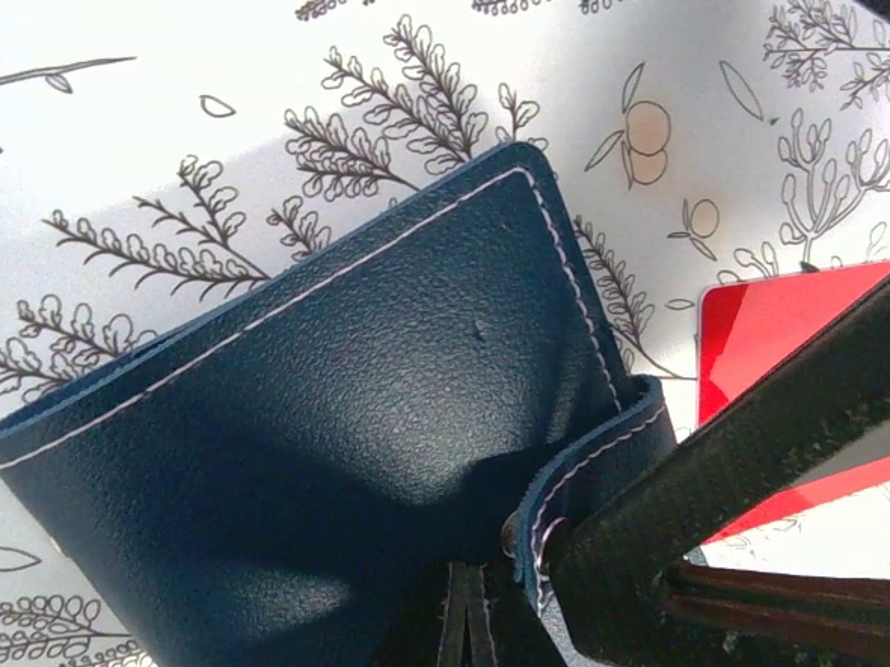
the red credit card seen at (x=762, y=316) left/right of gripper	right
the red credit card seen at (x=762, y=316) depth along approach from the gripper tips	5 centimeters
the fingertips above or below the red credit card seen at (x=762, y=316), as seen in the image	below
